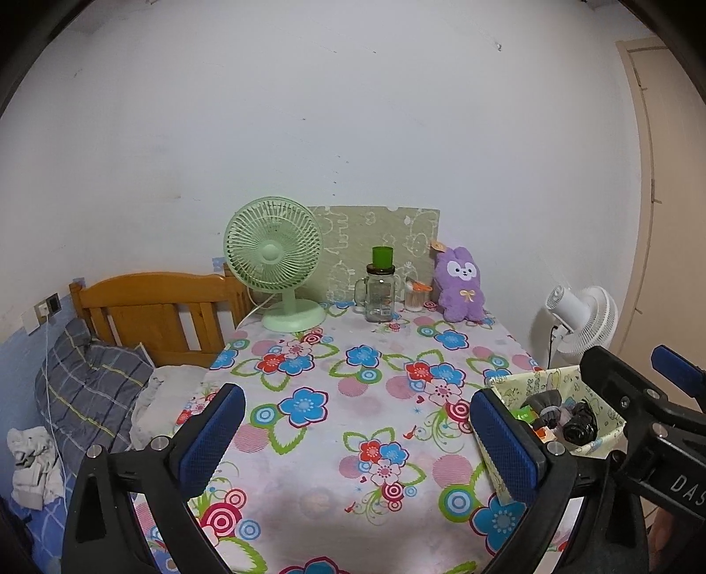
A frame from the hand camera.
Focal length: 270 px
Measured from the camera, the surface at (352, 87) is 573 millimetres away.
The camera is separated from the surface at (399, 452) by 339 millimetres.
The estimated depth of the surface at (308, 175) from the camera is 679 millimetres.
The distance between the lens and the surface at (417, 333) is 651 millimetres.
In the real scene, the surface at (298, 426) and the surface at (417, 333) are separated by 378 millimetres, point to point.
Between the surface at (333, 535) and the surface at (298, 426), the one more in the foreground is the surface at (333, 535).
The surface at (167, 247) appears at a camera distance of 726 millimetres.
